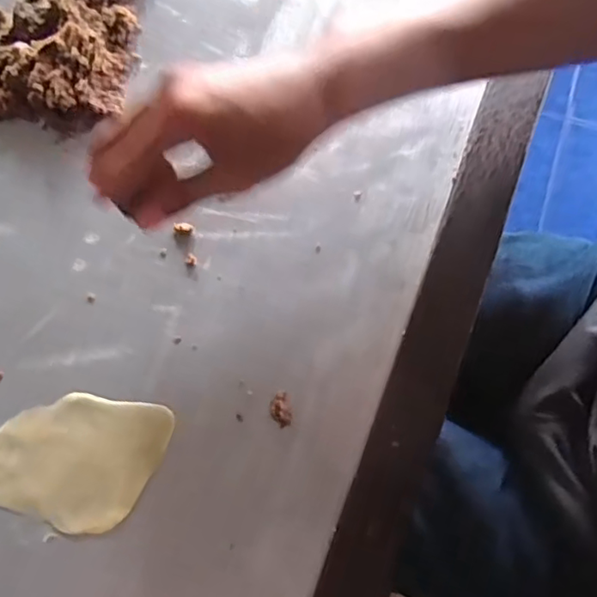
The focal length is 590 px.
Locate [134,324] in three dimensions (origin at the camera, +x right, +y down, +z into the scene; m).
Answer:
(-0.097, 0.016, 0.342)

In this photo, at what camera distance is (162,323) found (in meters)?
0.34

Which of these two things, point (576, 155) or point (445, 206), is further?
point (576, 155)

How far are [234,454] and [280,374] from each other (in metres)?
0.05

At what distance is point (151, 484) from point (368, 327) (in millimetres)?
150

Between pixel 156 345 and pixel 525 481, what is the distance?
0.854ft

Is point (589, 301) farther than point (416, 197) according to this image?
Yes

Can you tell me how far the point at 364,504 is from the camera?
391 millimetres

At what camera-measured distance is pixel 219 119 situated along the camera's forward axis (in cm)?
27.6

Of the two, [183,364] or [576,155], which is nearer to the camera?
[183,364]

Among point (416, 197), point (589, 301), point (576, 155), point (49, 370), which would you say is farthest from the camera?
point (576, 155)

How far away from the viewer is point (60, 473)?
0.31m

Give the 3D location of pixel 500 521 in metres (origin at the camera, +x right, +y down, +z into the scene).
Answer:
(0.133, 0.149, 0.382)

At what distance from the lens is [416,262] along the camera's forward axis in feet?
1.16

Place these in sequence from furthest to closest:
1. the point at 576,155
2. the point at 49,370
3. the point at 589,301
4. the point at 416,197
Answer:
the point at 576,155
the point at 589,301
the point at 416,197
the point at 49,370

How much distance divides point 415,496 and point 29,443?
247 millimetres

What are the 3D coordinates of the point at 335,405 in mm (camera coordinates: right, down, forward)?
(21, 61, 329)

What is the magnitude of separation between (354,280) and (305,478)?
11.8cm

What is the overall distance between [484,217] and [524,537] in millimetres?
207

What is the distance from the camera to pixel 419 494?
1.286 feet

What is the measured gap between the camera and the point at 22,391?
328 millimetres

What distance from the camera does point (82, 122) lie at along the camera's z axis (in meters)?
0.38

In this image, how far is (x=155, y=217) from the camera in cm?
30.2
